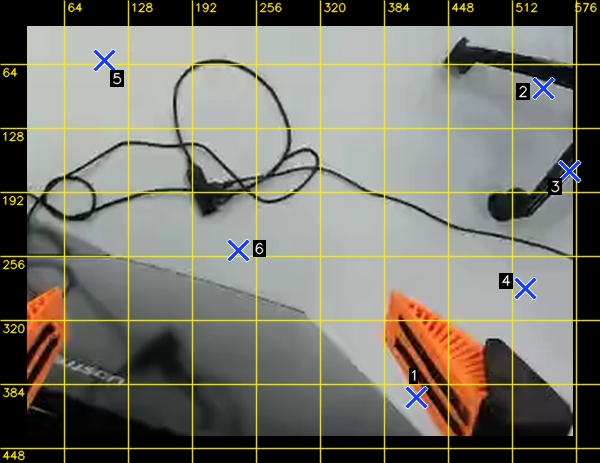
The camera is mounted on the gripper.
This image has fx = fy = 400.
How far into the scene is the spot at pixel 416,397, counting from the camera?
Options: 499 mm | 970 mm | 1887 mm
970 mm
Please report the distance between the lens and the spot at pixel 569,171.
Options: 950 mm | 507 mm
950 mm
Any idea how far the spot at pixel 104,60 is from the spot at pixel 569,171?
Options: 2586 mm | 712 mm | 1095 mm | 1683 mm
1095 mm
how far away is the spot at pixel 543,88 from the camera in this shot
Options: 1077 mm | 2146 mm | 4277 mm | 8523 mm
1077 mm
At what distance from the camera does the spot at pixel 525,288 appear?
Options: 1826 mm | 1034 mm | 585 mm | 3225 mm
1034 mm
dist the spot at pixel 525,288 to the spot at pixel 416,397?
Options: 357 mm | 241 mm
357 mm
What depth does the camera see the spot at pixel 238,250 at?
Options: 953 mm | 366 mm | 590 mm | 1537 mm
953 mm
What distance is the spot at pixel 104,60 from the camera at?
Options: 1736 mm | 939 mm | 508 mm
939 mm
